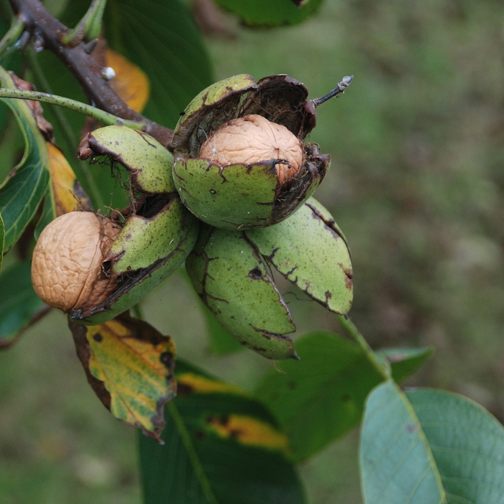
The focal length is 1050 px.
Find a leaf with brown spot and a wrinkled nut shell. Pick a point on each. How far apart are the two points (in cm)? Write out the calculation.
Leaf with brown spot: at (129, 370), depth ≈ 36.7 cm
Wrinkled nut shell: at (255, 145), depth ≈ 31.6 cm
Gap across the image ≈ 8.4 cm
Depth gap = 36.7 − 31.6 = 5.1 cm
Distance = √(gap across the image² + depth gap²) = √(8.4² + 5.1²) = 9.8 cm
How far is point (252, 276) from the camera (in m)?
0.336
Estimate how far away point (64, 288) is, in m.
0.336
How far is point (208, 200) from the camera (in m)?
0.318
